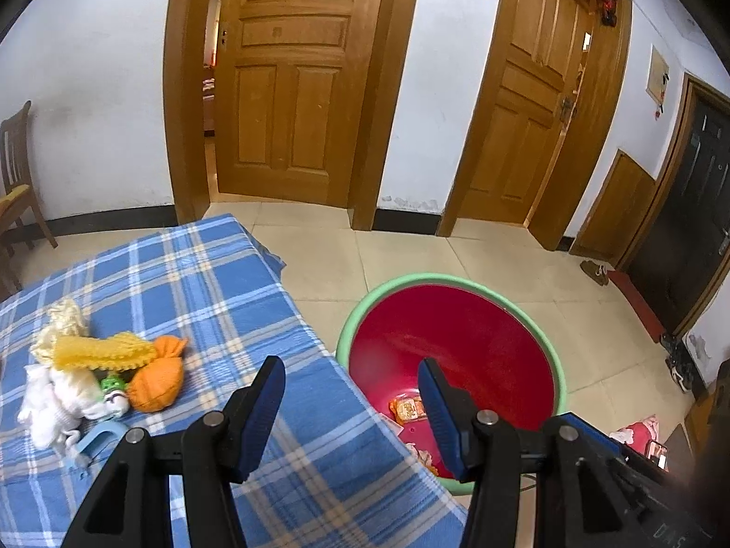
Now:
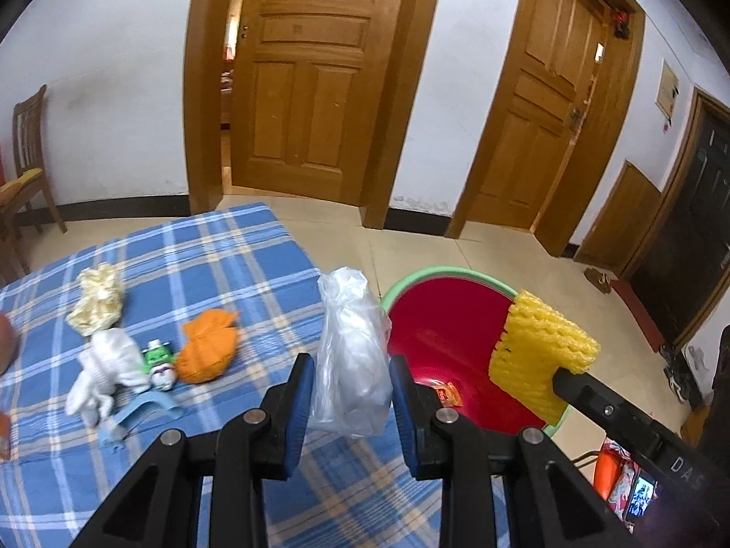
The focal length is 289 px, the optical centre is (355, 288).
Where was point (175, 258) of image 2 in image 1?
[138, 278]
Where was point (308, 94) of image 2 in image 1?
[291, 97]
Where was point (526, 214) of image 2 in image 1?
[519, 208]
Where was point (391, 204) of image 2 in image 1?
[379, 204]
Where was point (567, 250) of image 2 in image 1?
[562, 243]
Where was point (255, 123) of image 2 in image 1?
[239, 129]
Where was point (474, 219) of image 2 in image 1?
[465, 215]
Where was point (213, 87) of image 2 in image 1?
[194, 95]
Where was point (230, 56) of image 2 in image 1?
[210, 63]
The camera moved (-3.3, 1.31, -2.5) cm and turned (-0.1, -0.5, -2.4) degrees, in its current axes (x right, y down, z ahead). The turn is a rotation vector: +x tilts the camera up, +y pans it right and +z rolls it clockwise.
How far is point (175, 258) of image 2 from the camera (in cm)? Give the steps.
Match in image 1: (138, 278)
Lens distortion: too large to triangulate
Estimated depth ≈ 27.8 cm
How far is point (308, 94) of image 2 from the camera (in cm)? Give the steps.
Match in image 1: (291, 97)
Lens distortion: too large to triangulate
Estimated depth ≈ 118.1 cm
